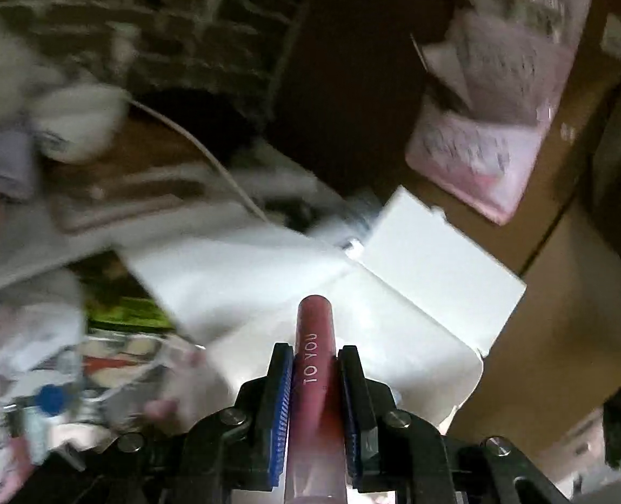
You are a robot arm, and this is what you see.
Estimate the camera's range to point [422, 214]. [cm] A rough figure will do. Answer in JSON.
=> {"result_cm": 24}
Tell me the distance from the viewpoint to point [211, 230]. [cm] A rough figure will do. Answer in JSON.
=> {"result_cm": 29}
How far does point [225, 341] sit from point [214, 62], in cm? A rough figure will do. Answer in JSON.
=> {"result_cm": 62}
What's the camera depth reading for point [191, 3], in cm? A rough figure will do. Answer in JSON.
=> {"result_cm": 46}
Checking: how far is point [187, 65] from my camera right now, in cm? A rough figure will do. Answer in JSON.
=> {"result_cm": 55}
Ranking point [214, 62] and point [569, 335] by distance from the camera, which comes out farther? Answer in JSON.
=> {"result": "point [214, 62]"}
